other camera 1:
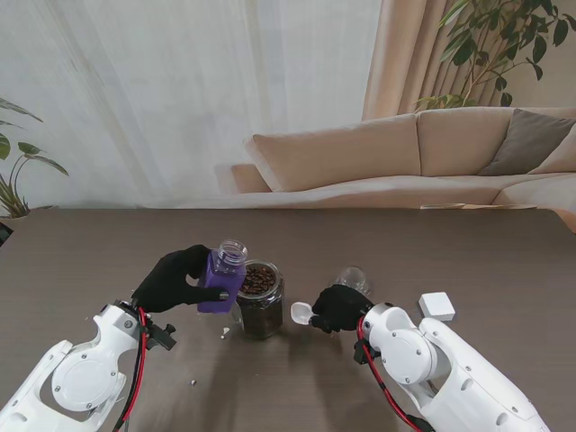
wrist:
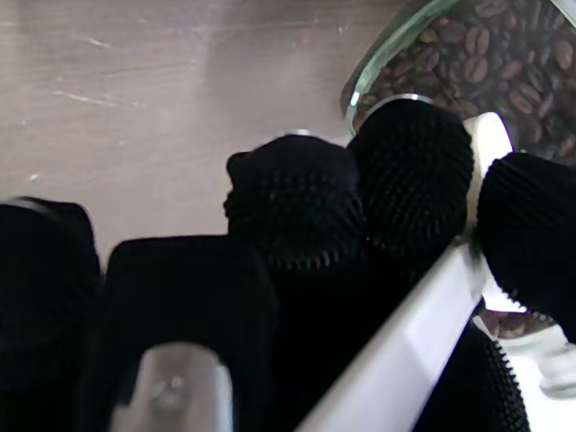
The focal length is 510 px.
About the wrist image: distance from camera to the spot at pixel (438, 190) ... 78 mm
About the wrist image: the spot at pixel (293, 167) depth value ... 74 mm
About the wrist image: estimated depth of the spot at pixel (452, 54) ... 178 mm
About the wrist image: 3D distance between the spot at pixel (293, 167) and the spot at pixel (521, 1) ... 140 mm
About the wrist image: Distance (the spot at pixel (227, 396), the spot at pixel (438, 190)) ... 44 mm
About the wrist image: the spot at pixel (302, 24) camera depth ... 163 mm
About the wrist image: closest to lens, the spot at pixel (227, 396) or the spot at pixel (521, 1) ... the spot at pixel (227, 396)
